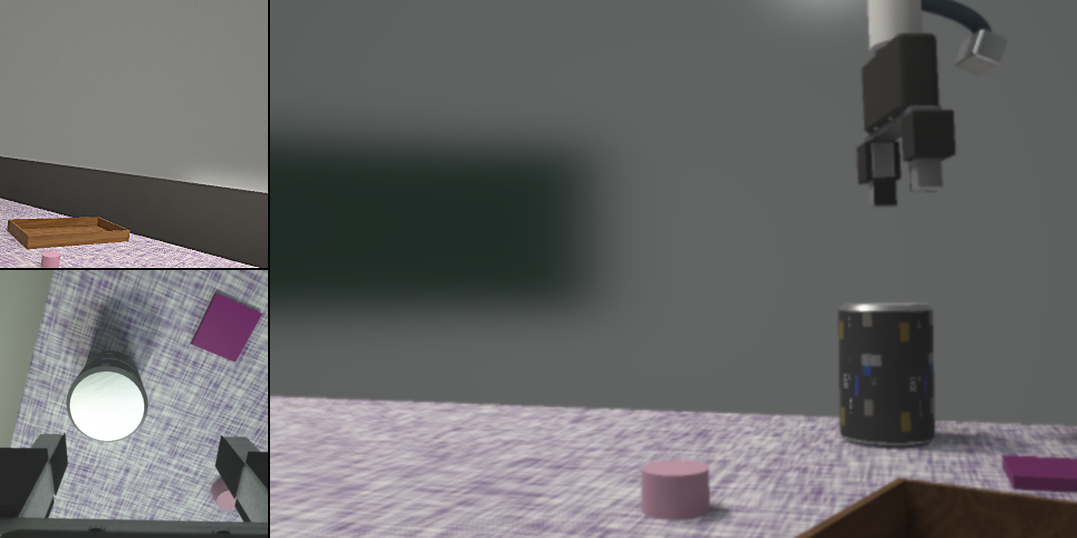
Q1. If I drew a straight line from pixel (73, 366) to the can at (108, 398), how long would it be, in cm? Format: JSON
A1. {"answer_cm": 12.1}

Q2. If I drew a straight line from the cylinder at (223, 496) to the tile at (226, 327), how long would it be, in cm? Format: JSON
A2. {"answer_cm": 24.4}

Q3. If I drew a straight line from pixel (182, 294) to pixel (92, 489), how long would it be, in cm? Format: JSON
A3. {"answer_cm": 31.1}

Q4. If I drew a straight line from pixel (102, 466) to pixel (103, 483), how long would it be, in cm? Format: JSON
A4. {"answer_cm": 3.2}

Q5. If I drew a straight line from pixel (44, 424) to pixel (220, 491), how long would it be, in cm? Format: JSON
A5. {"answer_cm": 28.3}

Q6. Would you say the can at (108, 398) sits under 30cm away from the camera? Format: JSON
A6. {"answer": true}

